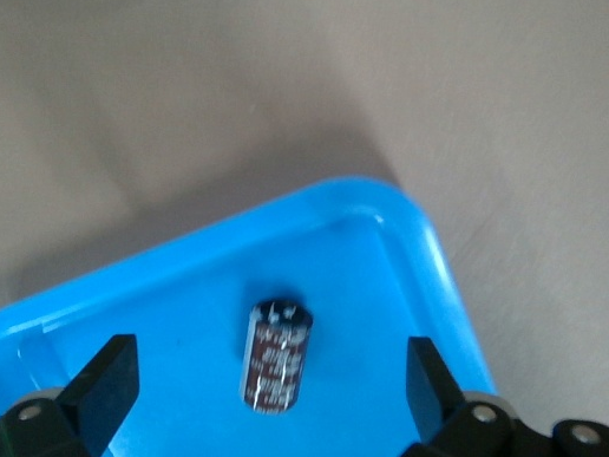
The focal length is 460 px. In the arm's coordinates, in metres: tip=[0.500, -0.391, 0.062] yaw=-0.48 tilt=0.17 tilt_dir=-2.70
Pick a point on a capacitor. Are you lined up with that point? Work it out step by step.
Capacitor: at (277, 357)
Where the gripper would land: (293, 286)
Offset right in the image ≈ -0.004 m
Offset up in the image ≈ -0.022 m
Image right, in the arm's axes = (cos(yaw), sin(yaw)) = (cos(-0.48), sin(-0.48)) = (0.887, -0.462)
Image up, in the arm's axes = (-sin(yaw), cos(yaw)) = (0.462, 0.887)
Move = offset right × image right + offset up × image up = -0.004 × (0.887, -0.462) + (-0.022) × (0.462, 0.887) = (-0.014, -0.018) m
Goal = tip + move = (0.500, -0.391) + (-0.014, -0.018) = (0.486, -0.409) m
Distance to move = √((-0.014)² + (-0.018)²) = 0.023 m
Lined up (within 0.02 m)? 0.023 ≥ 0.02, so no
